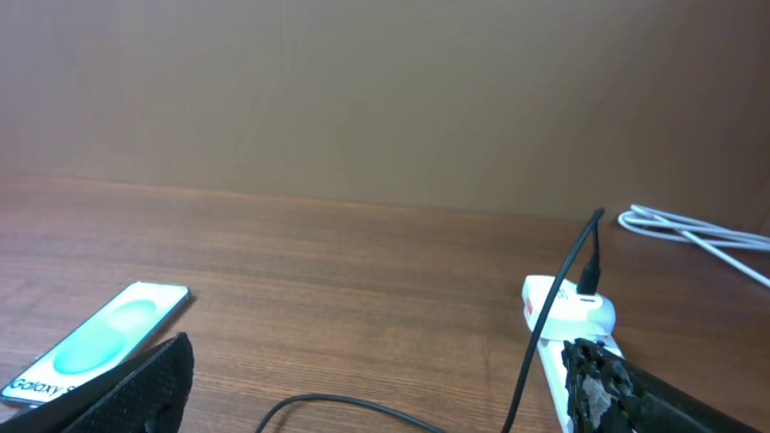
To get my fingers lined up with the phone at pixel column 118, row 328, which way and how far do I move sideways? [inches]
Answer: Left: 9.3 inches.
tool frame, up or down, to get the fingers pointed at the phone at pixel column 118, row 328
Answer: Down.
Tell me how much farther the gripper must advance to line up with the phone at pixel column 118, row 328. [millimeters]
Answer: 199 millimeters.
